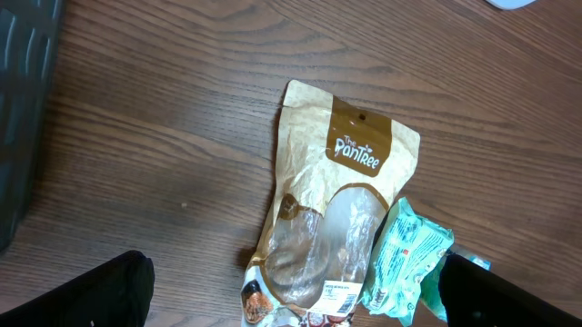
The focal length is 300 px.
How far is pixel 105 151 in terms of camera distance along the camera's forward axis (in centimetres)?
23.3

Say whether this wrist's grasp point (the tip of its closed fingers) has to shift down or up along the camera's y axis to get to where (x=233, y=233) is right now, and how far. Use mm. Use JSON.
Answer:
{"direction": "down", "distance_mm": 31}

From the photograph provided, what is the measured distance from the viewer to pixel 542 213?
15.53 inches

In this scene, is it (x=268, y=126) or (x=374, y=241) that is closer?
(x=268, y=126)

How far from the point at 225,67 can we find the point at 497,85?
0.31m

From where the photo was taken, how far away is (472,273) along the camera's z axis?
7.9cm

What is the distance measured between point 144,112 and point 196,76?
0.05 metres

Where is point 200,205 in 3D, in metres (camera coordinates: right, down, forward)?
(-0.081, 0.037, 0.261)

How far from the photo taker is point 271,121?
269mm

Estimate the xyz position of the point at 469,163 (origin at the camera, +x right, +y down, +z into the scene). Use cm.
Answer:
(20.9, -0.1, 34.6)

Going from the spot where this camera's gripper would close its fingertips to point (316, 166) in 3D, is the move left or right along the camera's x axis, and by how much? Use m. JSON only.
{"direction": "right", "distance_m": 0.021}

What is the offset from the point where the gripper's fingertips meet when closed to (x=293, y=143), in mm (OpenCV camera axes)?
(2, -51, 158)

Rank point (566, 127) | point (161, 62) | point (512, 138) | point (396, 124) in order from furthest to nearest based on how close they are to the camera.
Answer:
point (566, 127) → point (512, 138) → point (396, 124) → point (161, 62)

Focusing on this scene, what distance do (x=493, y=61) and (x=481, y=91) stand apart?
37 mm

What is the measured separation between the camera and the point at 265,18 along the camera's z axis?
0.26 meters

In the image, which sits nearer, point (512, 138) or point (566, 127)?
point (512, 138)

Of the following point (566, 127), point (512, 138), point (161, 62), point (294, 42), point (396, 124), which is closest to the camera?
point (161, 62)

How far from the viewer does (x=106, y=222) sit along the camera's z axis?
240 mm

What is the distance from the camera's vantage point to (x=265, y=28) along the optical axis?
0.843 ft

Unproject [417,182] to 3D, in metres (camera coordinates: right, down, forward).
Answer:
(0.139, 0.020, 0.327)

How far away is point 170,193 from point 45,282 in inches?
4.65

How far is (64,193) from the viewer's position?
9.00 inches

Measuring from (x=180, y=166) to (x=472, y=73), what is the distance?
12.79 inches

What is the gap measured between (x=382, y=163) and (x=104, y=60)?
251mm

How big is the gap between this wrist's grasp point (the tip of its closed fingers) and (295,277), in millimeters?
172

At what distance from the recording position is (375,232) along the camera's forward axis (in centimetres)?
29.4

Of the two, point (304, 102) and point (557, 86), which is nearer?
point (304, 102)
